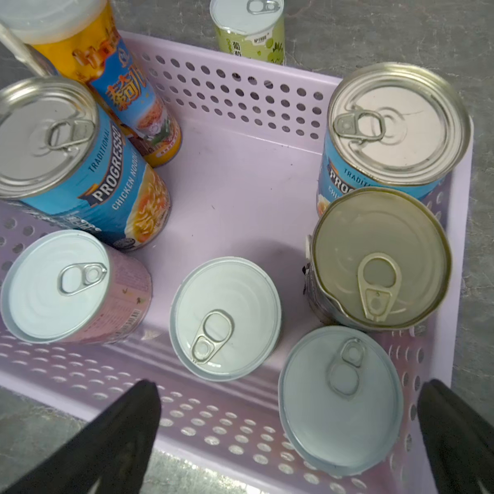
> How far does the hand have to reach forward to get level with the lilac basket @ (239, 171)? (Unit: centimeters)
About 22.1 centimeters.
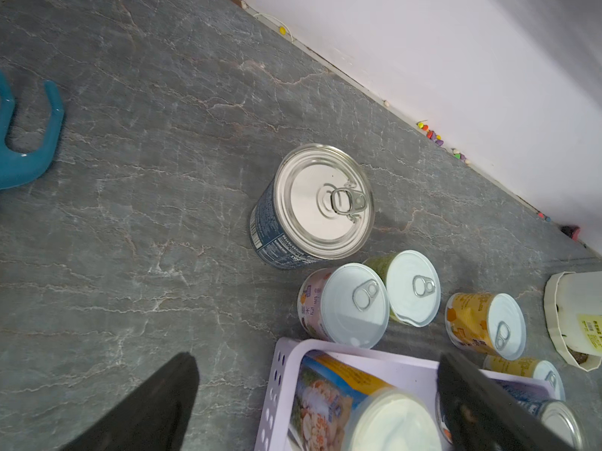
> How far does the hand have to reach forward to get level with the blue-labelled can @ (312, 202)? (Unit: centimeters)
About 11.4 centimeters.
